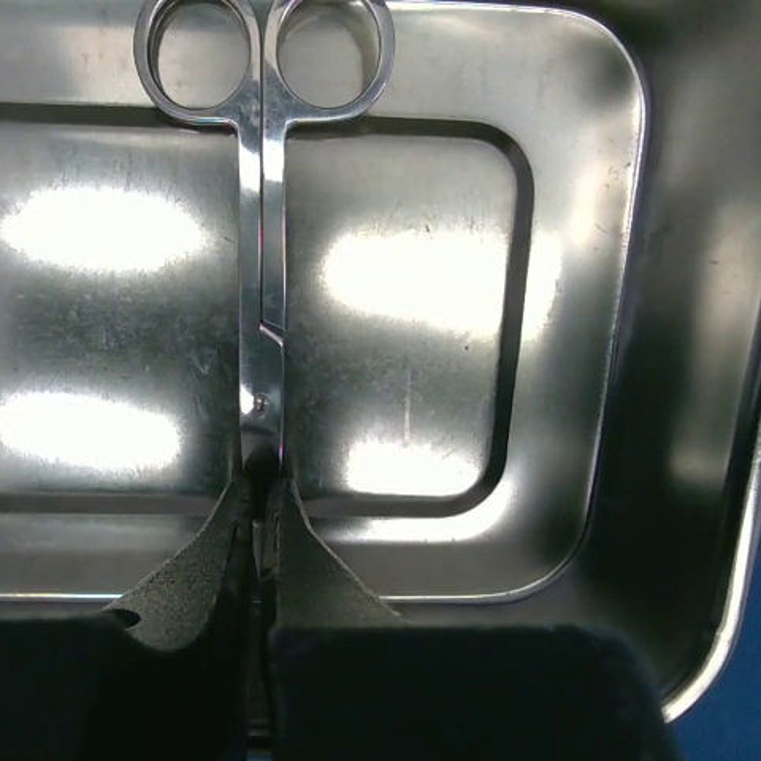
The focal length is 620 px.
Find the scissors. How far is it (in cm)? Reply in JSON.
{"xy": [263, 110], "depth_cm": 13.0}
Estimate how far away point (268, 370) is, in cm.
14.5
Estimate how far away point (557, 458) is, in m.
0.15
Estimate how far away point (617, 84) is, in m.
0.14
